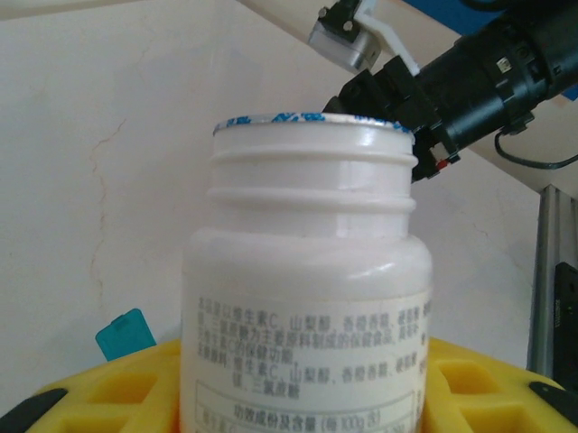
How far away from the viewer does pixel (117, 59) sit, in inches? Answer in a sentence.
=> I'd say 17.7 in.
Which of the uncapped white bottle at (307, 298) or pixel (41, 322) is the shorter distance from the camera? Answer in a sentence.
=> The uncapped white bottle at (307, 298) is closest.
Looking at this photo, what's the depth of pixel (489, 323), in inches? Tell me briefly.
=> Roughly 14.6 in from the viewpoint.
